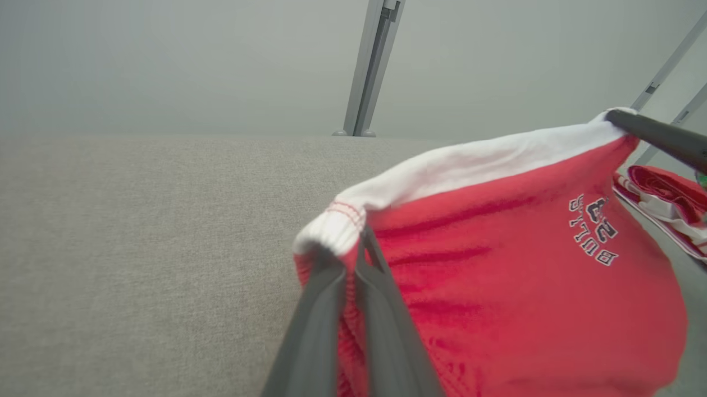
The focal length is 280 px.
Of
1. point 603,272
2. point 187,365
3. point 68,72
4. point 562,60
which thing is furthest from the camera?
point 562,60

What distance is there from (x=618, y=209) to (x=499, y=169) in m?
0.169

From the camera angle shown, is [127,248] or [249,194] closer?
[127,248]

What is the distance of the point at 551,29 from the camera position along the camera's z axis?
0.614 m

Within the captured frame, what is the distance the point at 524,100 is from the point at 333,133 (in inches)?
21.03

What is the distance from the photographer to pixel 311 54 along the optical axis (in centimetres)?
48.5

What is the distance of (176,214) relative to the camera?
0.184 meters

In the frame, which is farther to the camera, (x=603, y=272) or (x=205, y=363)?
(x=603, y=272)

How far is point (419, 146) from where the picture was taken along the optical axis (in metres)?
0.354

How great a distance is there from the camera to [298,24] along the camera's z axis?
447 millimetres

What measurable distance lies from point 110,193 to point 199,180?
2.23 inches

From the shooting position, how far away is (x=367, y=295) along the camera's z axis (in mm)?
71

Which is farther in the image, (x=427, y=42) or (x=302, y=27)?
(x=427, y=42)

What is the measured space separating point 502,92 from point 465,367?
2.433ft

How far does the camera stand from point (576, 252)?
19.5 cm

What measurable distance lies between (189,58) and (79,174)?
12.35 inches

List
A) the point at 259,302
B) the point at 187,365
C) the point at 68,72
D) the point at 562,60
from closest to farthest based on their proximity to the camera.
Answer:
the point at 187,365 < the point at 259,302 < the point at 68,72 < the point at 562,60

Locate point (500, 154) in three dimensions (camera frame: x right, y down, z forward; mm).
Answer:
(80, -24, 150)

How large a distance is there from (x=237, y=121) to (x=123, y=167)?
333mm

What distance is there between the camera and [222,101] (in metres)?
0.489

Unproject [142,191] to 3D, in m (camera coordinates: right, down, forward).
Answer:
(-0.151, -0.005, 0.195)

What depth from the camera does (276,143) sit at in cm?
29.2

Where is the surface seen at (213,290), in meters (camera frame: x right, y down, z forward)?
(-0.075, 0.049, 0.148)
